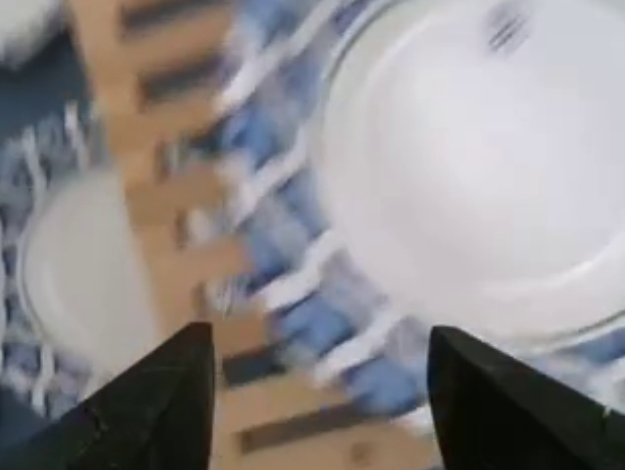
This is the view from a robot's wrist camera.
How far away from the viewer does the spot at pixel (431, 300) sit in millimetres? 194 mm
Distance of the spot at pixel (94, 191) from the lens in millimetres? 412 mm
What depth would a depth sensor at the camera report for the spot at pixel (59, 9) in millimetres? 402 mm
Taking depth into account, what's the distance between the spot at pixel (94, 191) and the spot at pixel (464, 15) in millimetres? 286 mm
